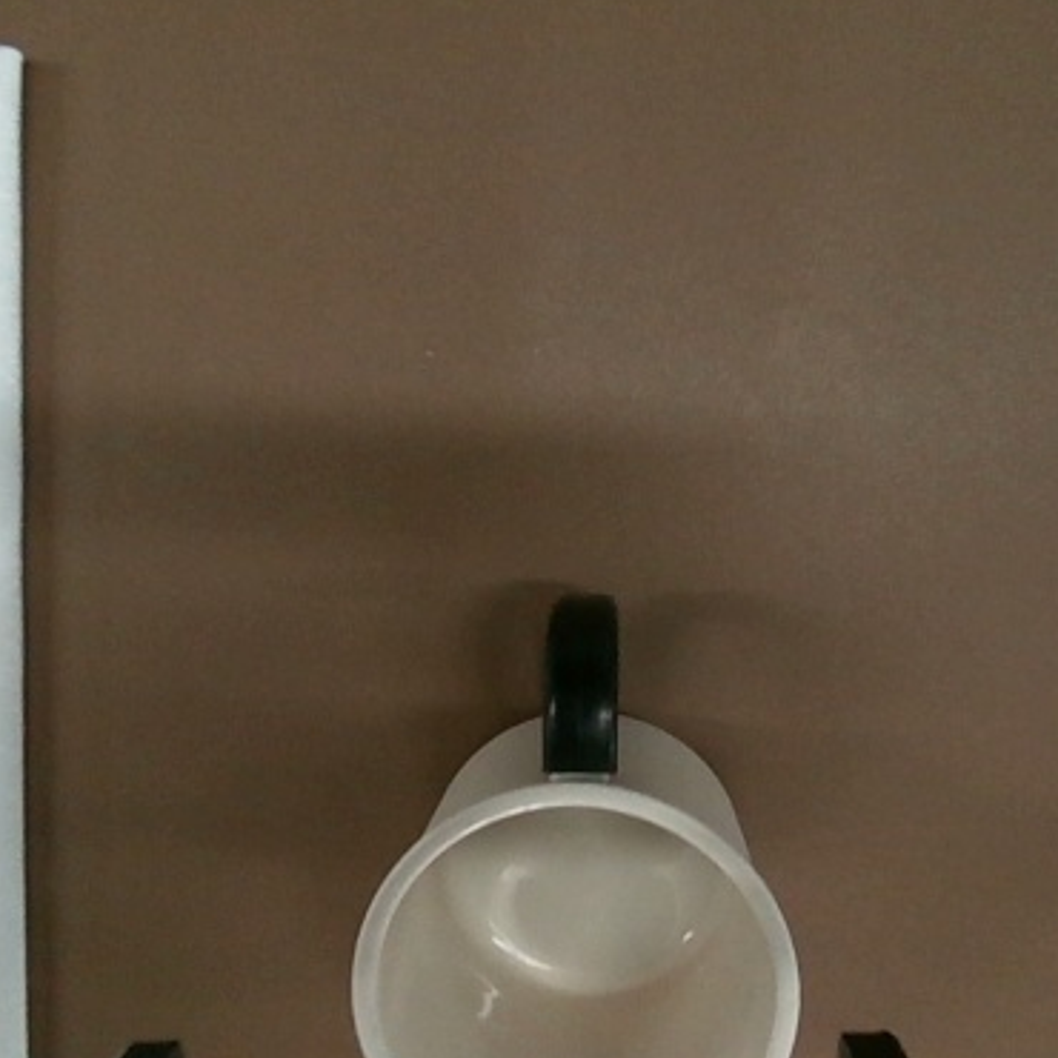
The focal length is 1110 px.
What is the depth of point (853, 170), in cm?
28.2
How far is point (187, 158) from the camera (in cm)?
28.7
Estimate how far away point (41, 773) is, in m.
0.32
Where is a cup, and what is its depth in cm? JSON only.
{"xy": [579, 973], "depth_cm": 31.9}
